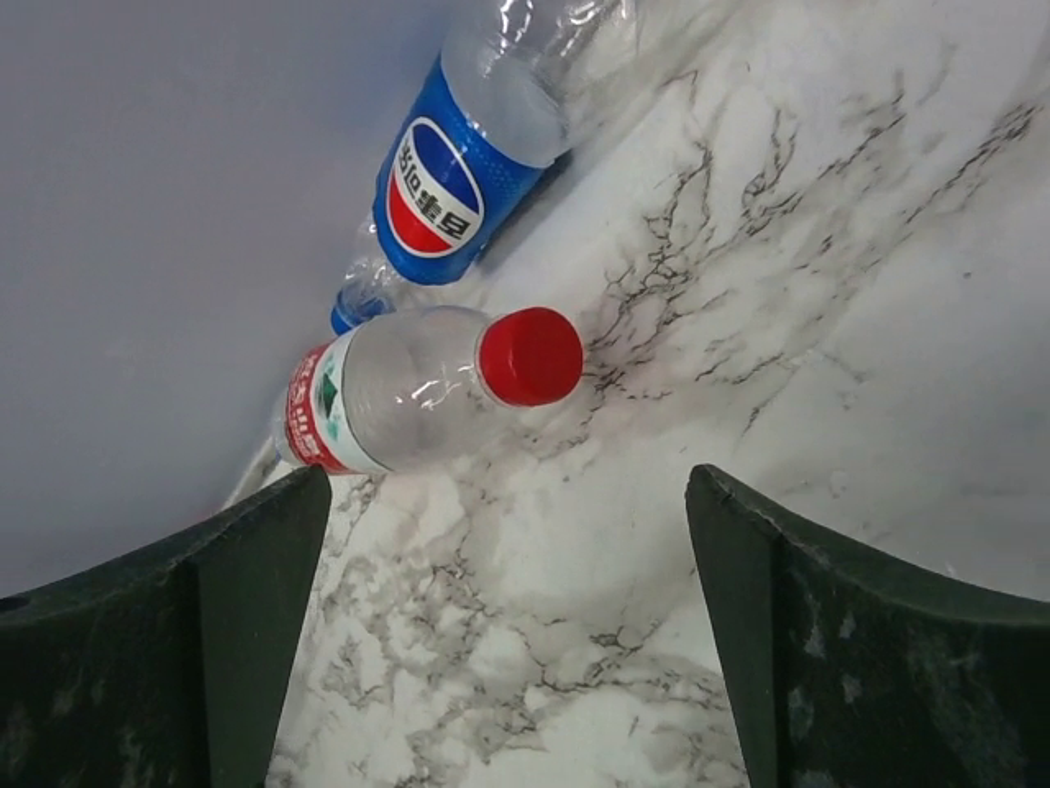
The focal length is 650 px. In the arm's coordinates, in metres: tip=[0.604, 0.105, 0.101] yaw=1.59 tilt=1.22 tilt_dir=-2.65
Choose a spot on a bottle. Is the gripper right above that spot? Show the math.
Bottle: at (417, 386)
Going straight down, the gripper lands at: (710, 478)
Gap right in the image: about -0.102 m
Gap up in the image: about 0.037 m
Image right, in the arm's axes = (cos(yaw), sin(yaw)) = (cos(1.59), sin(1.59)) = (-0.019, 1.000)
Image up, in the arm's axes = (-sin(yaw), cos(yaw)) = (-1.000, -0.019)
Move = gap right * image right + gap up * image up = -0.102 * (-0.019, 1.000) + 0.037 * (-1.000, -0.019) = (-0.035, -0.103) m
Target = tip + move = (0.604, 0.105) + (-0.035, -0.103) = (0.569, 0.002) m
Distance to move = sqrt((-0.035)^2 + (-0.103)^2) = 0.109 m
Lined up (within 0.02 m)? 0.109 >= 0.02, so no
